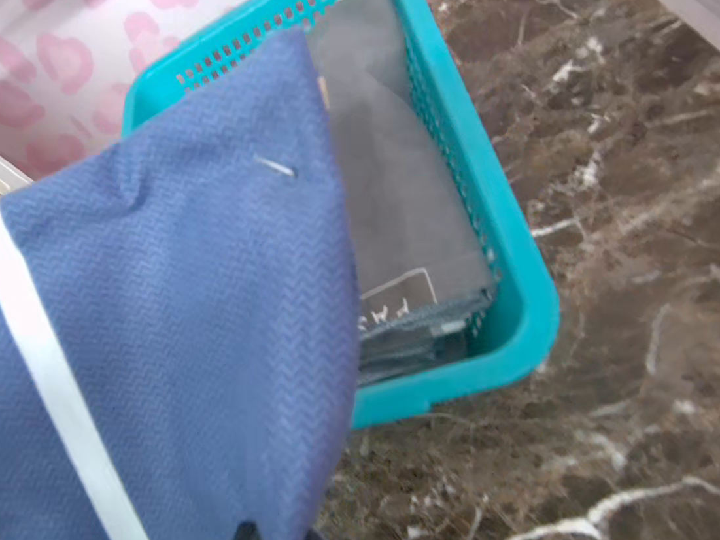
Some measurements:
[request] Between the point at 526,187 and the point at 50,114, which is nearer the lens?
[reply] the point at 526,187
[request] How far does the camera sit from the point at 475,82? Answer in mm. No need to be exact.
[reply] 419 millimeters
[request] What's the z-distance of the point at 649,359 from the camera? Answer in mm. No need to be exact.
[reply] 294 millimeters
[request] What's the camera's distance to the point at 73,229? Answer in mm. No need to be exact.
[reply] 107 millimeters
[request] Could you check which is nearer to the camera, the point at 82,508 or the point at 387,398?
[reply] the point at 82,508
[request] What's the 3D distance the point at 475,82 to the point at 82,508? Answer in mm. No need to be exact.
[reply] 414 millimeters
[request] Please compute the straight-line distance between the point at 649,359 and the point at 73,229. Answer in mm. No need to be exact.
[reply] 309 millimeters
